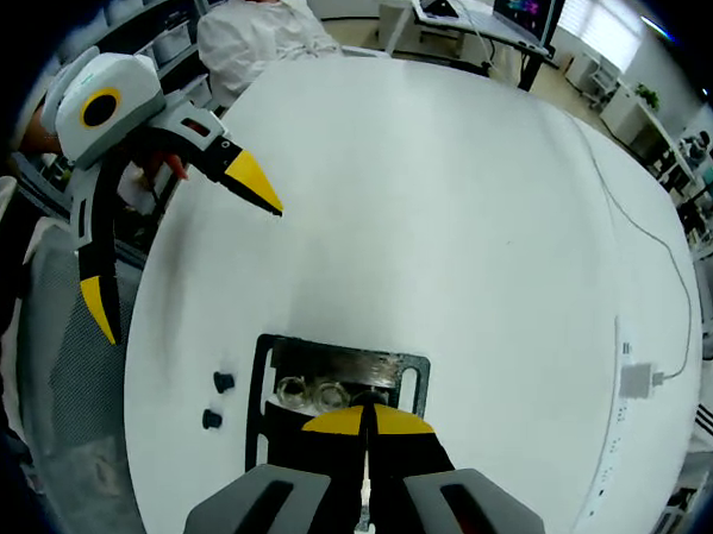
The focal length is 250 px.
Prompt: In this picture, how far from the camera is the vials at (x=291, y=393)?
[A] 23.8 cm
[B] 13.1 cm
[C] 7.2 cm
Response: B

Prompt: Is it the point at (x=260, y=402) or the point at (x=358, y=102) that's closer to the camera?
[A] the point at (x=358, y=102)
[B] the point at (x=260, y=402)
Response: B

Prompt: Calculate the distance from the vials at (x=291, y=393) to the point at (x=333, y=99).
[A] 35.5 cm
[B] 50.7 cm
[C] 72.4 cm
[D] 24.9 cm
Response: A

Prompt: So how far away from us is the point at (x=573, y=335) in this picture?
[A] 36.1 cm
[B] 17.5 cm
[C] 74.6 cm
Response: B

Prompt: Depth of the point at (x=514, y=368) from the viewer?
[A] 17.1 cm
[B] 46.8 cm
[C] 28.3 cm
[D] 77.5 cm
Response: A

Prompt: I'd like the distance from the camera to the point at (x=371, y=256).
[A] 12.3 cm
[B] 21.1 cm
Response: B

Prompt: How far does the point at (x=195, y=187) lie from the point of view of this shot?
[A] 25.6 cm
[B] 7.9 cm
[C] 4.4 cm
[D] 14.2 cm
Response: A

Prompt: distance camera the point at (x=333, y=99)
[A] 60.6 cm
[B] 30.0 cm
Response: B

